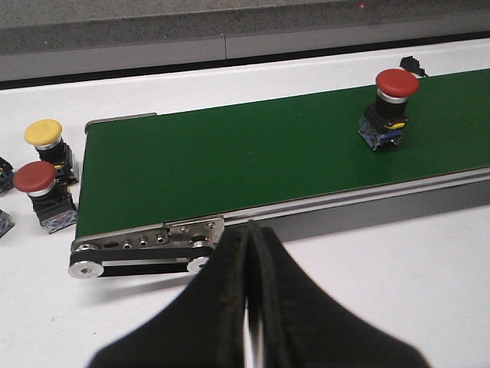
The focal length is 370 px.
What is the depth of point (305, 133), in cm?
41.0
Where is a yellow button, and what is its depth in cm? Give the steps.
Pixel: (43, 132)
Endpoints: (25, 132), (60, 132)
Apparent span = 60 - 25 = 35 px
Real span ≈ 3.6 cm
Depth = focal length * real span / apparent span = 370 * 3.6 / 35 = 38.1 cm
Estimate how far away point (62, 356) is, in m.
0.326
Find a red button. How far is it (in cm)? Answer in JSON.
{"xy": [399, 83], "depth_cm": 33.8}
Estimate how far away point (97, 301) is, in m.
0.357
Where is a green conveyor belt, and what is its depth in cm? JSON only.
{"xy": [218, 160], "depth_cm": 38.4}
